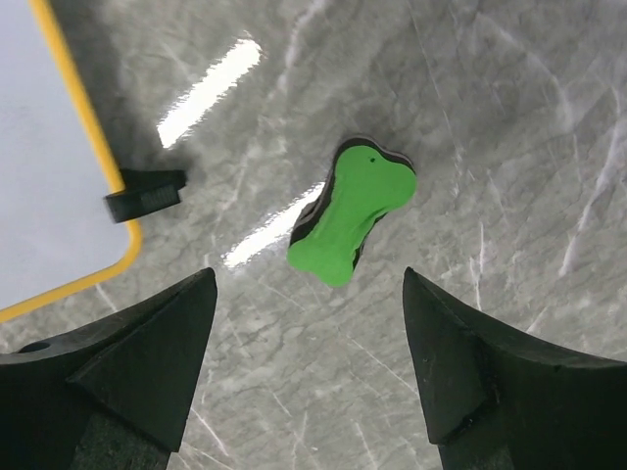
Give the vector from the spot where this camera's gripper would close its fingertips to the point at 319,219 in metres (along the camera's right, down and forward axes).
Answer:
(0.005, -0.025, 0.032)

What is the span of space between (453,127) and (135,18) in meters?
0.14

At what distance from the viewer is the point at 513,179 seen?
18.1cm

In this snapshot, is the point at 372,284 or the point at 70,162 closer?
the point at 70,162

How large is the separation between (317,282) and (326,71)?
116 millimetres

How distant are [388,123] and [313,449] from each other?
281mm

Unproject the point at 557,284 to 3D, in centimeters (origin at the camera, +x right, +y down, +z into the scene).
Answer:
(13.0, 2.8, 21.0)

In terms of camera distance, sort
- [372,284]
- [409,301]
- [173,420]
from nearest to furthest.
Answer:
[173,420]
[409,301]
[372,284]

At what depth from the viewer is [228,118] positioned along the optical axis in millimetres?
179

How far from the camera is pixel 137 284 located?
242 mm

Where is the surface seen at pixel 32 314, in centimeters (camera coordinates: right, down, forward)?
(-20.4, 5.8, 26.8)

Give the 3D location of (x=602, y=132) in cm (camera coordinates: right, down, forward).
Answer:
(12.3, -4.4, 16.6)

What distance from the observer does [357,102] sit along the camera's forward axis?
0.17 metres

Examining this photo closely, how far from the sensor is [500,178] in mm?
181

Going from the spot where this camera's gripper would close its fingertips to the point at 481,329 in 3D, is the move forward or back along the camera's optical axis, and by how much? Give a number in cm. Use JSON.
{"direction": "back", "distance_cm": 6.0}

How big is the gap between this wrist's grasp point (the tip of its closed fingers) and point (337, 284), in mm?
53

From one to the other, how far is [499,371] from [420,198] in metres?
0.13

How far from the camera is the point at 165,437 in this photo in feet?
0.34

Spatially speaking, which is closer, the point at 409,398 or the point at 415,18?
the point at 415,18

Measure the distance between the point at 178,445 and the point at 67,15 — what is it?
176mm

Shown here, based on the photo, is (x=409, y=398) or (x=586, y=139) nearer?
(x=586, y=139)

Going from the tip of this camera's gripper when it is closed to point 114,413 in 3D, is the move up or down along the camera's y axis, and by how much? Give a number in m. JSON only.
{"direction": "down", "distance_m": 0.019}

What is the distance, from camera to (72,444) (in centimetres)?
6.8

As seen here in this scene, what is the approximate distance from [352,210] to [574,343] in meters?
0.17

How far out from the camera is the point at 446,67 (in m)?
0.16

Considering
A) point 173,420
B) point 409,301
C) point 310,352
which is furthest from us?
point 310,352

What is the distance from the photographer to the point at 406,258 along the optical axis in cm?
21.1
